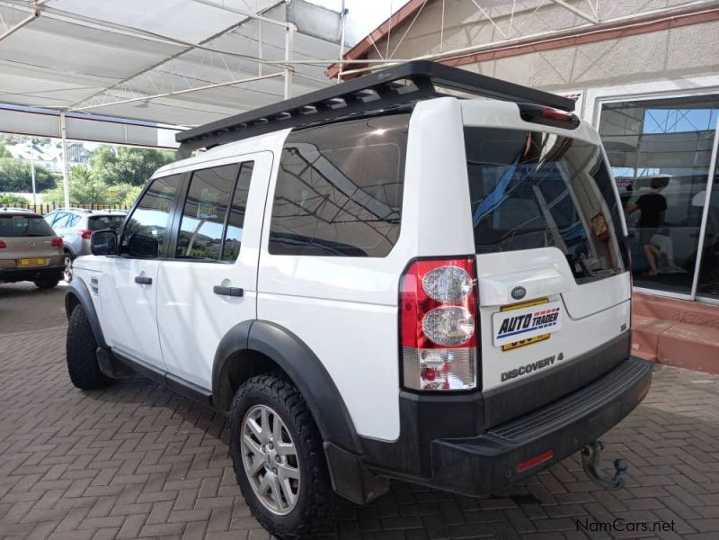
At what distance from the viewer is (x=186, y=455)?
327 cm

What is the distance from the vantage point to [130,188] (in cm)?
5894

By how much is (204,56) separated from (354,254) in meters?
12.1

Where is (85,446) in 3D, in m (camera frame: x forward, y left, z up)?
(3.41, 1.90, -1.23)

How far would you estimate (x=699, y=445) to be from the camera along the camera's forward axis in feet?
11.0

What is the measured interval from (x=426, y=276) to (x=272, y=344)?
2.77 ft

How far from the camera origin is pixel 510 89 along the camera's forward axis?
2.36 meters

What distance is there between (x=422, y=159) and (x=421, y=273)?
0.43m

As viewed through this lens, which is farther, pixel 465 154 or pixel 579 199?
pixel 579 199

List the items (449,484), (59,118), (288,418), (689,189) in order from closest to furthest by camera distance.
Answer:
(449,484), (288,418), (689,189), (59,118)

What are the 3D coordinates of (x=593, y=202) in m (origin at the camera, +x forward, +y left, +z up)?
(2.53, -1.21, 0.35)

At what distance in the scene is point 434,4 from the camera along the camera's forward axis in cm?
755

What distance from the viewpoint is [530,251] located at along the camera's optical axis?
202cm

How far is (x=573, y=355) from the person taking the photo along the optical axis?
2217 millimetres

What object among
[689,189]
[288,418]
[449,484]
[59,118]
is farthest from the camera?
[59,118]

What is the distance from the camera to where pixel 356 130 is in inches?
83.4

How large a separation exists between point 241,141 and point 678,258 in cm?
534

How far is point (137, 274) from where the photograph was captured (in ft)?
11.1

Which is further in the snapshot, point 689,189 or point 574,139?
point 689,189

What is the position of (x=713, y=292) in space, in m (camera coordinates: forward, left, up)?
(5.46, -3.94, -0.25)

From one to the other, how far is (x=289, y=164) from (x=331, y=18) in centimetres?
945

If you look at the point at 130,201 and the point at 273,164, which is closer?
the point at 273,164

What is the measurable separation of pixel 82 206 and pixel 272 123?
3424 centimetres
